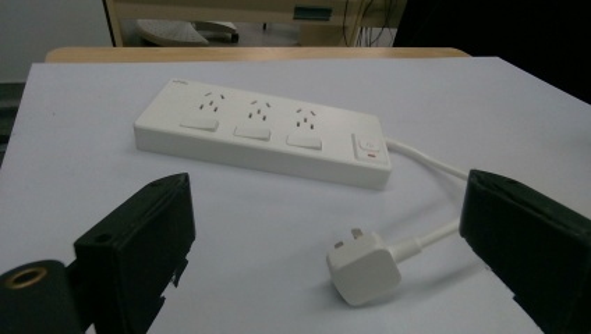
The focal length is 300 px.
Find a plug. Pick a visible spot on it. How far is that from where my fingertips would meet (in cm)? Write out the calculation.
Where the fingertips would meet: at (321, 187), depth ≈ 11.4 cm
Plug: at (361, 260), depth ≈ 16.6 cm
Ahead = object depth - fingertip depth = 16.6 - 11.4 = 5.2 cm
Right of the fingertips ≈ 2.7 cm
Down from the fingertips ≈ 4.4 cm
Total distance = sqrt(ahead^2 + right^2 + down^2) = sqrt(5.2^2 + 2.7^2 + 4.4^2) = 7.3 cm
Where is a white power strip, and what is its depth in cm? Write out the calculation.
Position in the image: (205, 121)
Opposite edges: (143, 111), (386, 153)
Size in pixels = sqrt((386 - 143)^2 + (153 - 111)^2) = 247 px
Physical size ≈ 21.1 cm
Distance from the camera = focal length * physical size / size in pixels = 300 * 21.1 / 247 = 25.6 cm
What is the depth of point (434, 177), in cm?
29.6
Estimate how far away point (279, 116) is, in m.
0.282
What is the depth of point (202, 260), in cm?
19.0
